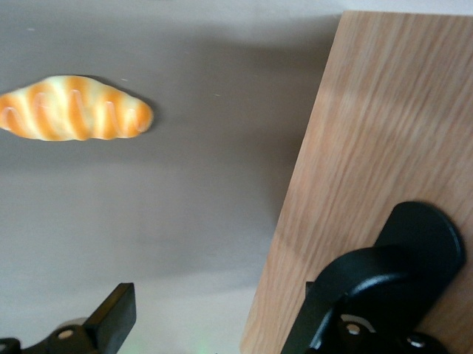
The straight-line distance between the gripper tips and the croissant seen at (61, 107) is 8 inches.
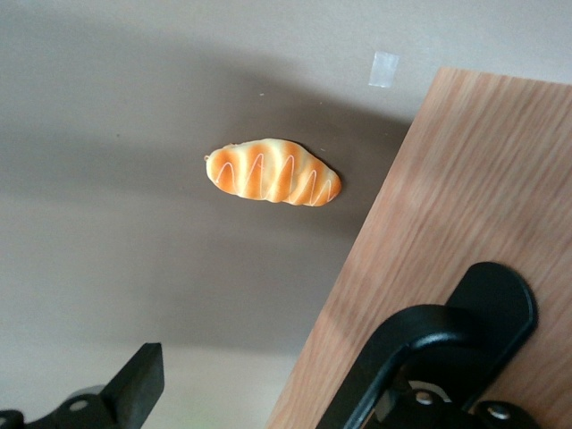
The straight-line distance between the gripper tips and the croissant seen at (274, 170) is 7 inches.
